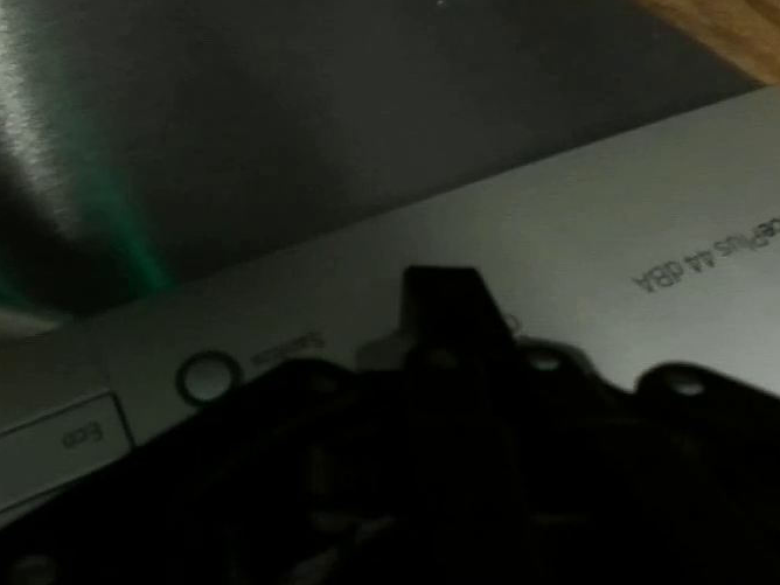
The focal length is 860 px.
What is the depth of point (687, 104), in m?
0.245
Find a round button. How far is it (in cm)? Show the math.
Location: (197, 381)
Edge pixels: (178, 391), (236, 362)
Apparent size = √((236 - 178)² + (391 - 362)²) = 65 px
Physical size ≈ 1.3 cm
Distance from the camera = focal length × physical size / apparent size = 860 × 1.3 / 65 = 17.2 cm
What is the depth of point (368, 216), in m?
0.219
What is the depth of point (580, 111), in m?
0.245
